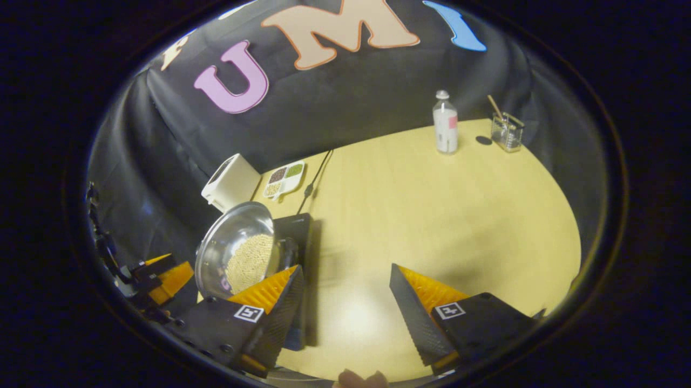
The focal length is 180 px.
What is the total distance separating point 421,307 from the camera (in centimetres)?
7.5

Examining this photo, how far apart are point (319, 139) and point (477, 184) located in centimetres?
50.6

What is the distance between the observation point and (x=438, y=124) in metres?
0.34

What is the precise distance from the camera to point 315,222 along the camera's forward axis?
0.41 meters

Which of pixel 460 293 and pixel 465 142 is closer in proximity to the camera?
pixel 460 293

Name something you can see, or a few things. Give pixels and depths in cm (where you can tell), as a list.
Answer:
- bottle [446, 123]: 32.2 cm
- pot [237, 254]
- wooden table [459, 215]: 29.1 cm
- small glass holder [506, 132]

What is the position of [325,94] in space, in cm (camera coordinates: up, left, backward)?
(34.8, 6.4, -42.3)

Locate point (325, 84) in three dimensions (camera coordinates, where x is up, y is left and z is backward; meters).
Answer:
(0.372, 0.061, -0.394)

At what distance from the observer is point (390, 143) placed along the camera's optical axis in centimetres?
51.6

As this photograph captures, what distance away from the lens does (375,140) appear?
1.819ft

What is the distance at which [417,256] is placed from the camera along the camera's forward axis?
10.86 inches

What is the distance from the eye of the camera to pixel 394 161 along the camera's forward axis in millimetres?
456

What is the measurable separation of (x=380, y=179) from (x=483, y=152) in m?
0.32

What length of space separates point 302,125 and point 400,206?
0.42 metres

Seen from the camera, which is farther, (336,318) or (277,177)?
(277,177)

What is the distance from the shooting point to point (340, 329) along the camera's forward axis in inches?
8.89

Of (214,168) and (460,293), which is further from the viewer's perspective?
(214,168)

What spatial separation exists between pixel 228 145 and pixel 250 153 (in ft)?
0.33
